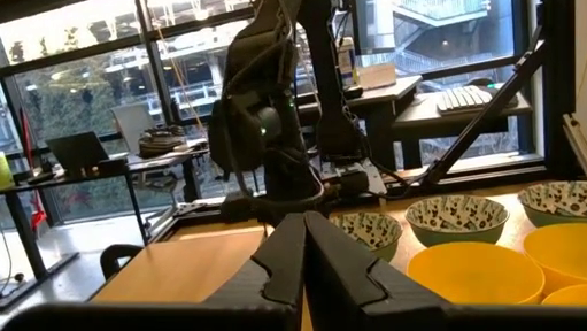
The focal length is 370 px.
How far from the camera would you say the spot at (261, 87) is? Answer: About 16.8 inches.
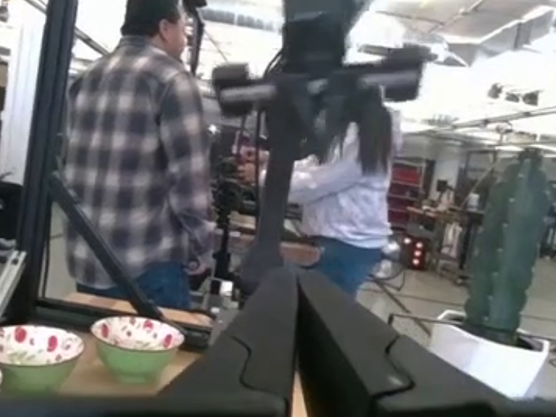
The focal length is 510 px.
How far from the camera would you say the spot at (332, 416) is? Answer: About 2.9 inches.
